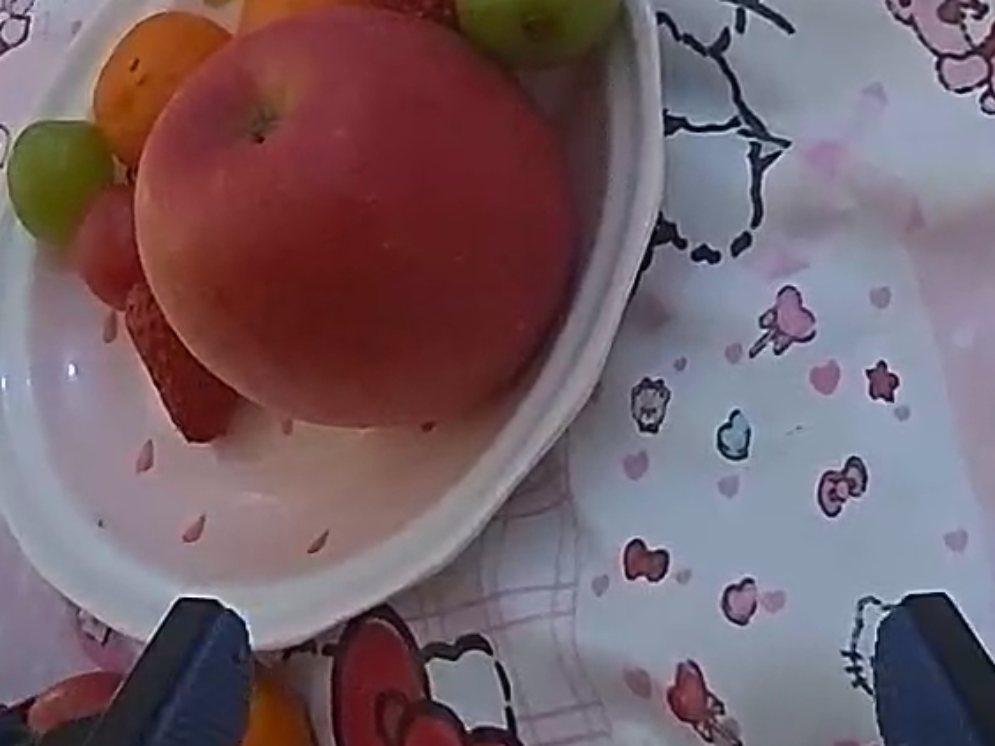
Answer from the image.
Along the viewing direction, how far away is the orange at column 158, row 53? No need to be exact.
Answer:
I'd say 26 centimeters.
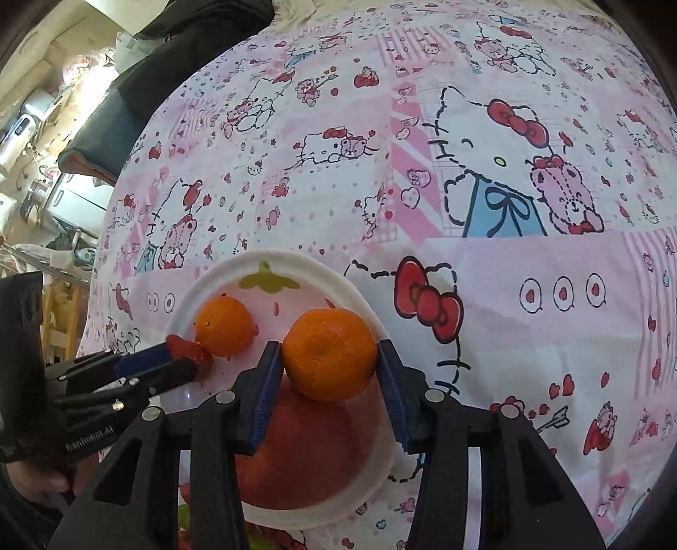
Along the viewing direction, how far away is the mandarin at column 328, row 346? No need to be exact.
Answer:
I'd say 10 centimeters.
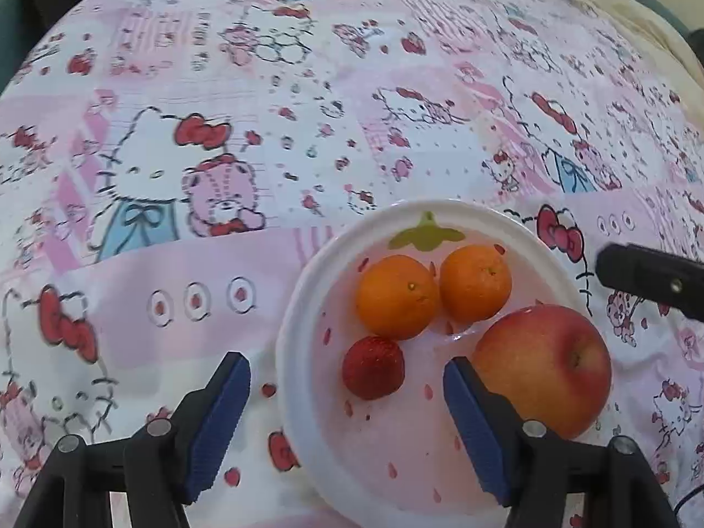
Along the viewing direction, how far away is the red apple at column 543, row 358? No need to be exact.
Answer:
I'd say 13 centimeters.
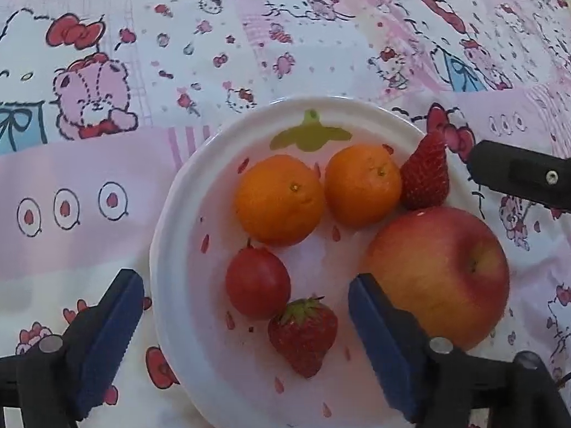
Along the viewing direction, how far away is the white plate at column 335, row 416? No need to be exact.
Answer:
I'd say 14 centimeters.
